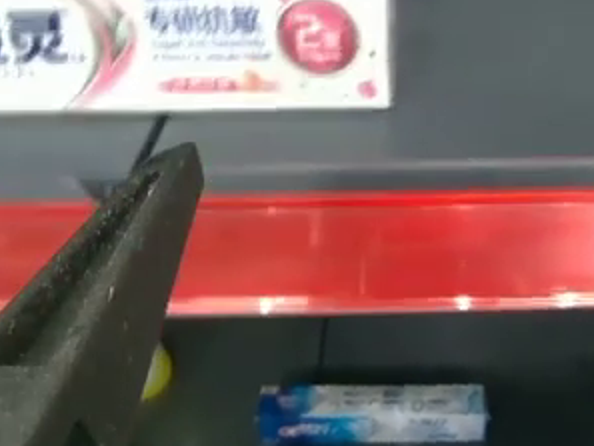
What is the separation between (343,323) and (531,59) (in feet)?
1.583

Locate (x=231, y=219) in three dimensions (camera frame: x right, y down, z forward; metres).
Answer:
(-0.021, -0.001, 0.229)

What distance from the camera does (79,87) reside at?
0.868 ft

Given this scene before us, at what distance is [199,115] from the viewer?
0.261 meters

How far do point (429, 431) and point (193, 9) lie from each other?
18.27 inches

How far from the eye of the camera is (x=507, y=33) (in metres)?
0.278

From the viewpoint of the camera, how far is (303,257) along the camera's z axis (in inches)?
9.05

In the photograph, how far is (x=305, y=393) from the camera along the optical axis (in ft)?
2.019

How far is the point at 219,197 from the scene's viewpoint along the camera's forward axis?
0.747 feet

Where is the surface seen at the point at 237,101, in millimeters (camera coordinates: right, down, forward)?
(-22, -47, 256)

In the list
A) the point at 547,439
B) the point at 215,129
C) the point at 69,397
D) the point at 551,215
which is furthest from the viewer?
the point at 547,439

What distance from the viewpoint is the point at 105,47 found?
252 millimetres

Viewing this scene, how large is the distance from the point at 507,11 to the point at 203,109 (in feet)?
0.482

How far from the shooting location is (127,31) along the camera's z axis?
0.808ft

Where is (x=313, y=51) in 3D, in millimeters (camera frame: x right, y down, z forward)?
(6, -62, 238)

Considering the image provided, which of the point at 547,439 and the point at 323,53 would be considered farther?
the point at 547,439

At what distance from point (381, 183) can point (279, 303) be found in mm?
56

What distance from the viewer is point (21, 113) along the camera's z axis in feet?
0.908

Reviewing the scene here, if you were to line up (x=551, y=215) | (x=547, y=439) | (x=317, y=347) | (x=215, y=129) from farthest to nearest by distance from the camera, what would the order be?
(x=317, y=347), (x=547, y=439), (x=215, y=129), (x=551, y=215)

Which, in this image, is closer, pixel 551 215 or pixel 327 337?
pixel 551 215

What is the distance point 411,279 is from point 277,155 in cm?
6.3

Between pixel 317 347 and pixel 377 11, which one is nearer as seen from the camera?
pixel 377 11

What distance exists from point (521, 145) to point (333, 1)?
0.081m
